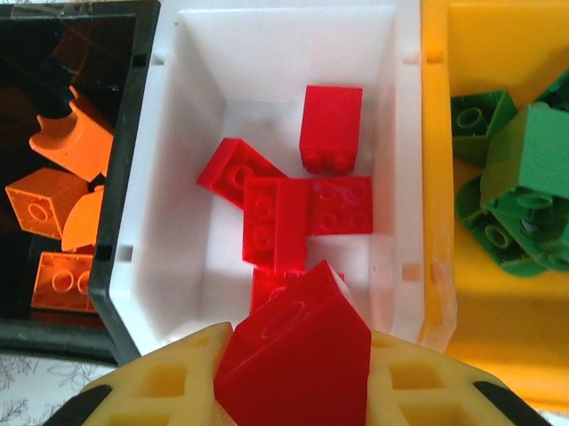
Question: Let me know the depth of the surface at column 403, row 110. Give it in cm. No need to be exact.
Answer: 14

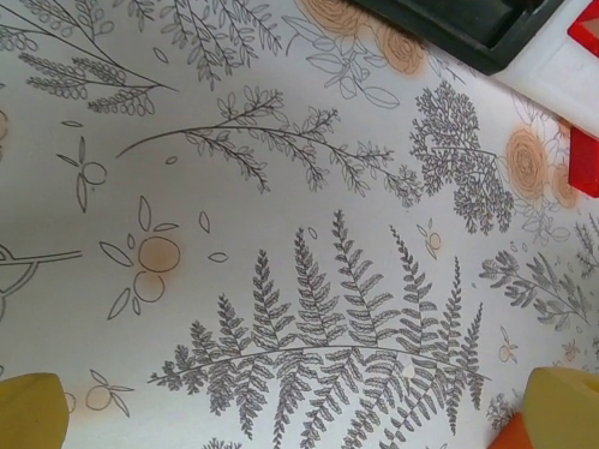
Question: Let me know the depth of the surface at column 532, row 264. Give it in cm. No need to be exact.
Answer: 26

